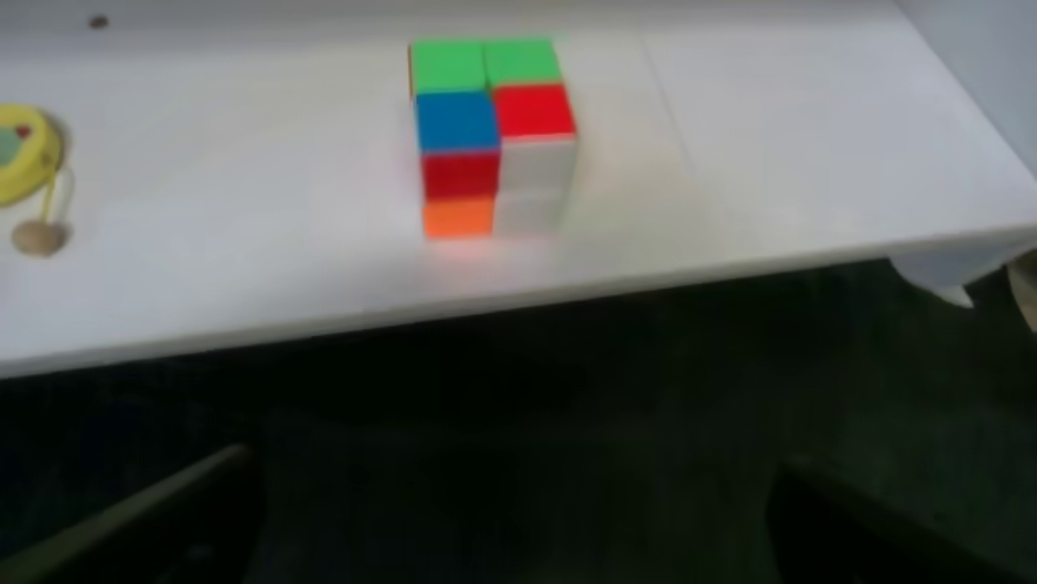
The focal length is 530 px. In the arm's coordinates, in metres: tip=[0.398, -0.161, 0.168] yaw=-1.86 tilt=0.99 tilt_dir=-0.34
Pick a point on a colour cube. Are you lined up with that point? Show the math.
Colour cube: at (491, 138)
Spot straight below the gripper: (489, 531)
Offset right in the image ≈ -0.009 m
Offset up in the image ≈ 0.107 m
Image right, in the arm's axes = (cos(yaw), sin(yaw)) = (cos(-1.86), sin(-1.86)) = (-0.285, -0.958)
Image up, in the arm's axes = (-sin(yaw), cos(yaw)) = (0.958, -0.285)
Move = offset right × image right + offset up × image up = -0.009 × (-0.285, -0.958) + 0.107 × (0.958, -0.285) = (0.105, -0.022) m
Goal = tip + move = (0.398, -0.161) + (0.105, -0.022) = (0.503, -0.183) m
Length of the move = √(0.105² + (-0.022)²) = 0.107 m
Lined up (within 0.02 m)? 0.107 ≥ 0.02, so no
